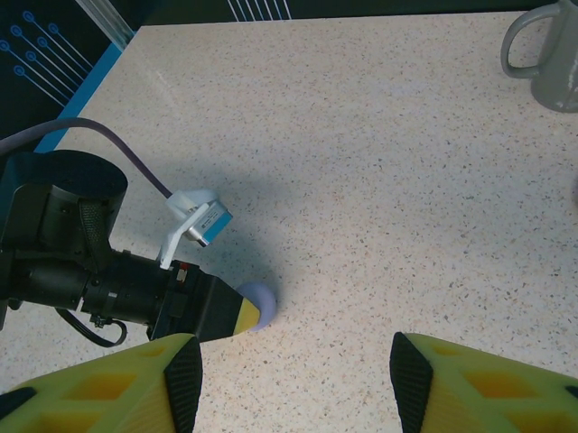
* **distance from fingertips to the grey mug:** 409 mm
